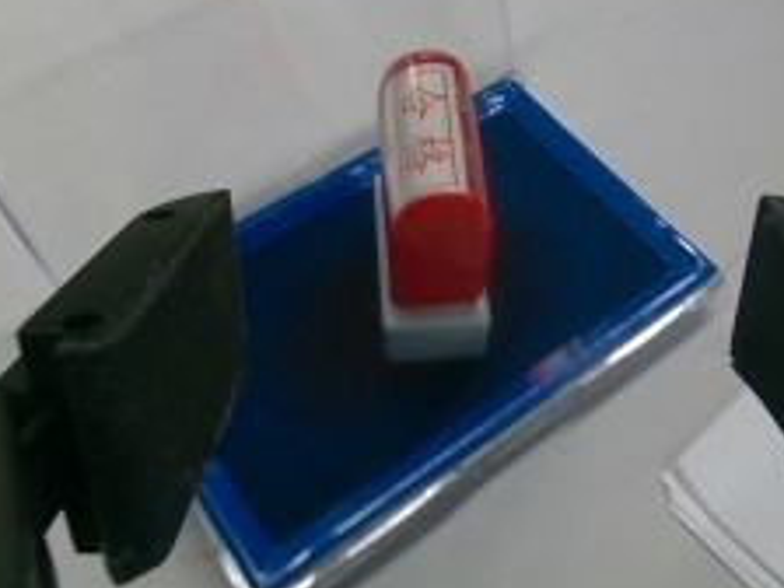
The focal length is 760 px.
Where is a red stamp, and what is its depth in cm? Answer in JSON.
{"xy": [435, 211], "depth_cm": 13.5}
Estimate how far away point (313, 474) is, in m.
0.162
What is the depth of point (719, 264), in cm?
21.2
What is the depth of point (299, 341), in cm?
17.8
